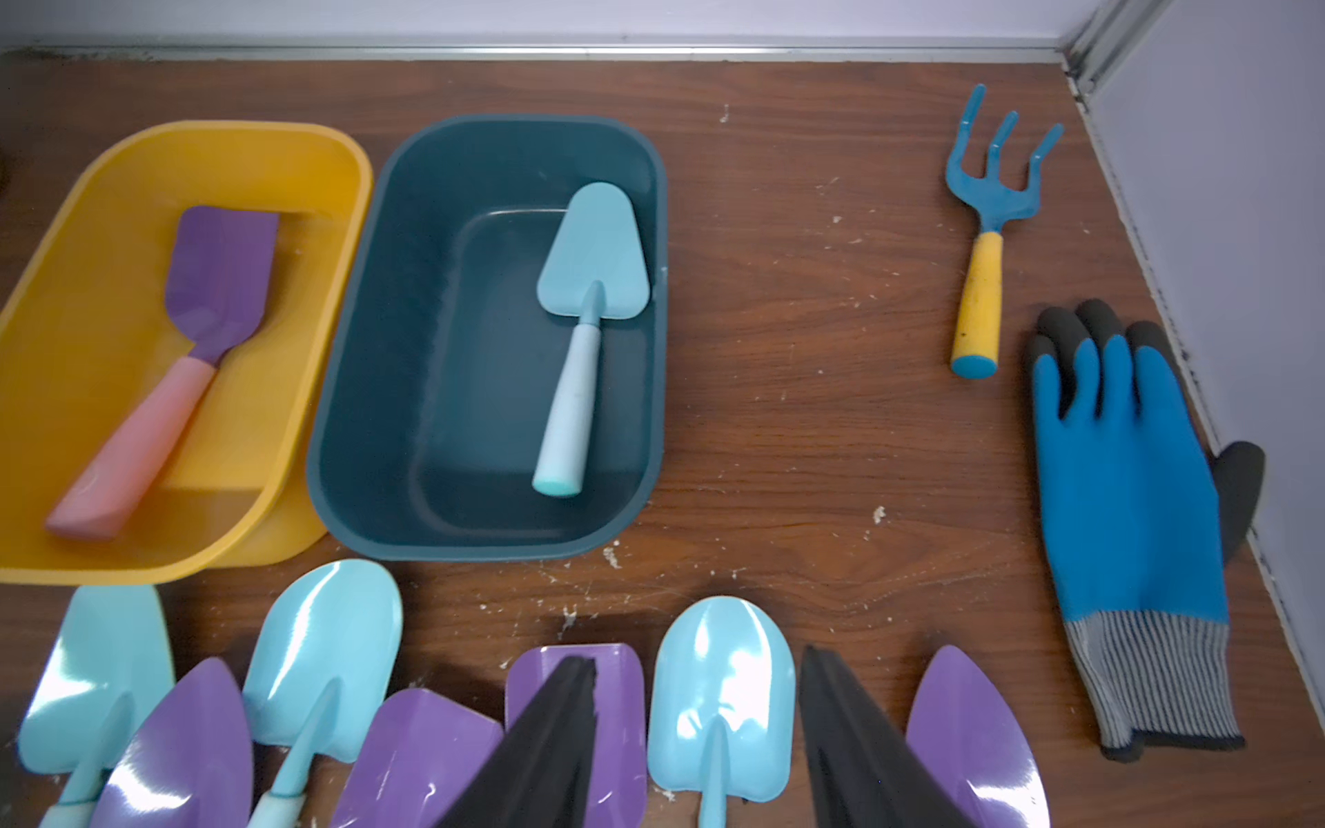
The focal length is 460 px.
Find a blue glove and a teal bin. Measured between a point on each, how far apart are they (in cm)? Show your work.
Blue glove: at (1126, 488), depth ≈ 28.3 cm
Teal bin: at (429, 359), depth ≈ 30.0 cm
Gap across the image ≈ 44.0 cm
Depth gap = 30.0 - 28.3 = 1.7 cm
Total distance = √(gap across the image² + depth gap²) = √(44.0² + 1.7²) = 44.0 cm
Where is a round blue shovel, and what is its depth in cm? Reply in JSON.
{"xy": [724, 724], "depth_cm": 23.7}
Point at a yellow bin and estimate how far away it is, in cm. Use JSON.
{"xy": [215, 132], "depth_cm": 28.1}
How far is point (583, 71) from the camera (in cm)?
41.3
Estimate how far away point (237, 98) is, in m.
0.39
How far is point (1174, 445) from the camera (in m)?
0.28
